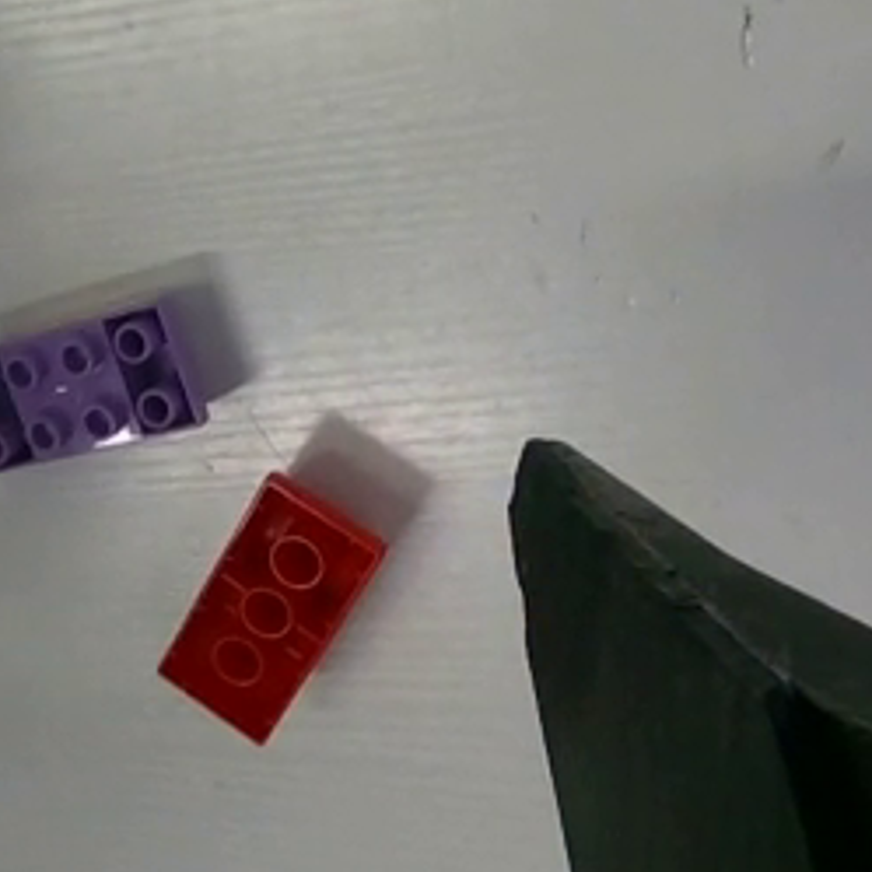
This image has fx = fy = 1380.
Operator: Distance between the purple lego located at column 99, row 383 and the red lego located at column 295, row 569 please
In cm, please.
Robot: 6.3
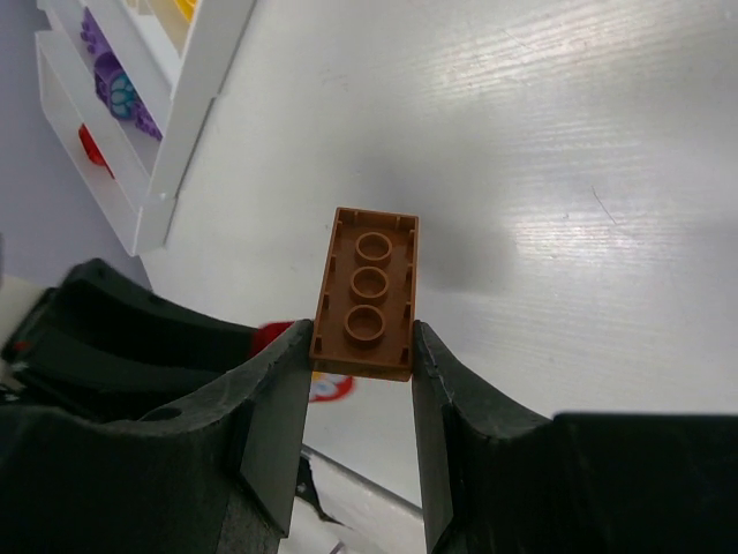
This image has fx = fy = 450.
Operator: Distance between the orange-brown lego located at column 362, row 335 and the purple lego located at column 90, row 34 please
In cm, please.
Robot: 53.3
